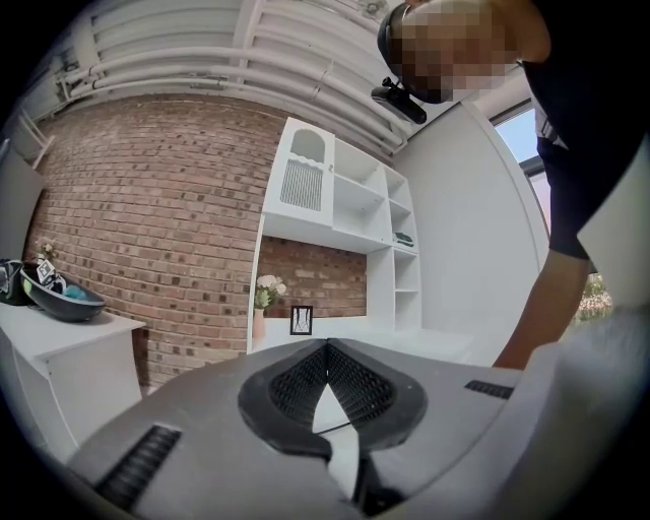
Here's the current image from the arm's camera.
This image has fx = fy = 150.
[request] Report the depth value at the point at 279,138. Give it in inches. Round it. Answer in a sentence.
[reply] The z-distance from the camera to the point at 279,138 is 41 in.
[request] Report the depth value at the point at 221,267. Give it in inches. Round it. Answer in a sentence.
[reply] The z-distance from the camera to the point at 221,267 is 29 in.
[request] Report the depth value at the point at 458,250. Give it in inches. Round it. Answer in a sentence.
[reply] The z-distance from the camera to the point at 458,250 is 41 in.
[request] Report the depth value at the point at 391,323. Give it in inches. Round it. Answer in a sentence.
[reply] The z-distance from the camera to the point at 391,323 is 32 in.
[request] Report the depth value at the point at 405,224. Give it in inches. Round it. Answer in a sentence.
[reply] The z-distance from the camera to the point at 405,224 is 45 in.
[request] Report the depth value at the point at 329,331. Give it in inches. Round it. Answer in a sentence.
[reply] The z-distance from the camera to the point at 329,331 is 33 in.
